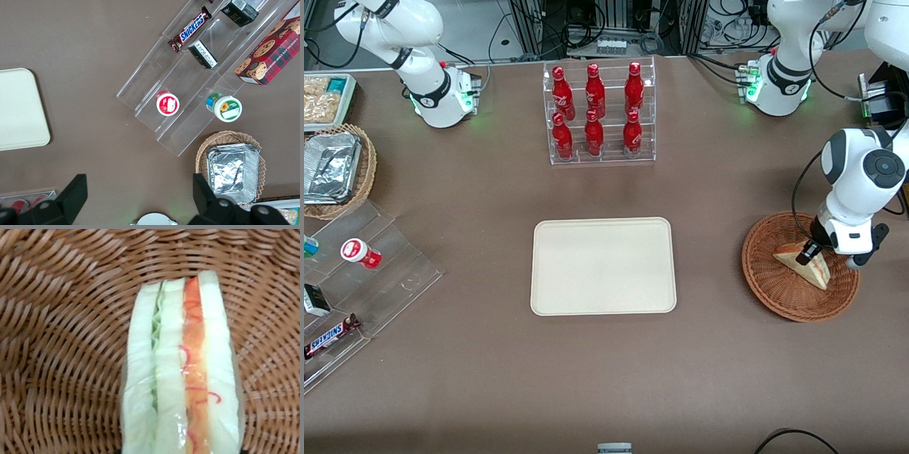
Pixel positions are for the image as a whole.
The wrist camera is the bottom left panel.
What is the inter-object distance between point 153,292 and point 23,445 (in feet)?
0.431

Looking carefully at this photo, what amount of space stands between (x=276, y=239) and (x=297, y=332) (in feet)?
0.200

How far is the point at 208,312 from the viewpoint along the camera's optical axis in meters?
0.161

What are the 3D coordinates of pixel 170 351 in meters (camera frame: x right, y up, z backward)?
(0.009, -0.004, -0.154)

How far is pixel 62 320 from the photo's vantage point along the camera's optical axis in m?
0.233

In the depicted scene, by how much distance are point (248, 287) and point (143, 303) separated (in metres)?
0.087

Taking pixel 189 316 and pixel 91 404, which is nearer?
pixel 189 316

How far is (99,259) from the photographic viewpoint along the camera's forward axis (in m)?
0.224

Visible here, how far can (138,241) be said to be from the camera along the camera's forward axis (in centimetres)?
22.1

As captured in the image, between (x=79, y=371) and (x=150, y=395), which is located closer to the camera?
(x=150, y=395)

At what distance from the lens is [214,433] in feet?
0.455

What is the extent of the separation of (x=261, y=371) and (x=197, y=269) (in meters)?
0.077

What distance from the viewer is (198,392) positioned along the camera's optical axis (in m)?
0.145

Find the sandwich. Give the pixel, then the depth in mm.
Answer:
[181, 402], 144 mm

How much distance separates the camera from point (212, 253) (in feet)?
0.738

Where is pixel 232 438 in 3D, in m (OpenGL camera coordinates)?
(0.032, -0.038, -0.138)

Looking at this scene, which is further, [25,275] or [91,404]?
[91,404]

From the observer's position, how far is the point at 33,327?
23.0 cm
